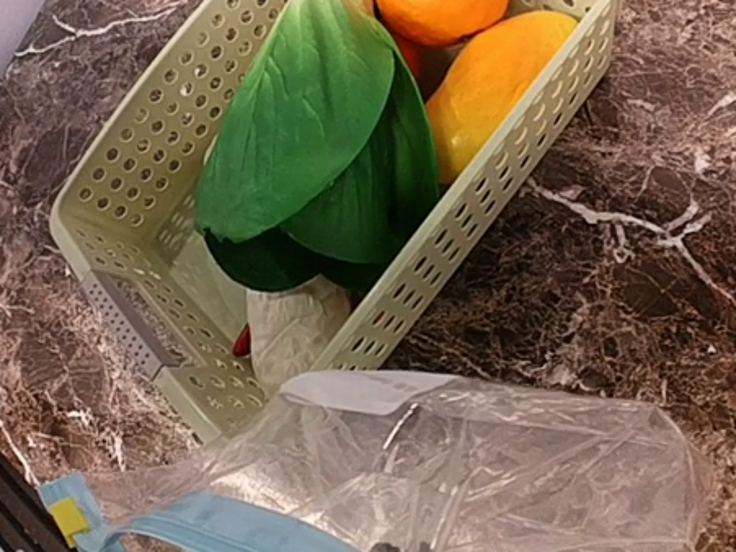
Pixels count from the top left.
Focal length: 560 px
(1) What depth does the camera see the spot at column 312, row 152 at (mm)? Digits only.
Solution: 208
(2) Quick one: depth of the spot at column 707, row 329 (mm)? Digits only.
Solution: 239
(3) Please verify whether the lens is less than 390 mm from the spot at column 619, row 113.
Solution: Yep.
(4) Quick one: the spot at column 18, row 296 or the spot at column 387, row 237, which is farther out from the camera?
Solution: spot at column 18, row 296
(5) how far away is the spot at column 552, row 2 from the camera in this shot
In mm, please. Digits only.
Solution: 274
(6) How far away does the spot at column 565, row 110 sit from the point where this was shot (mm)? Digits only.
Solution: 269
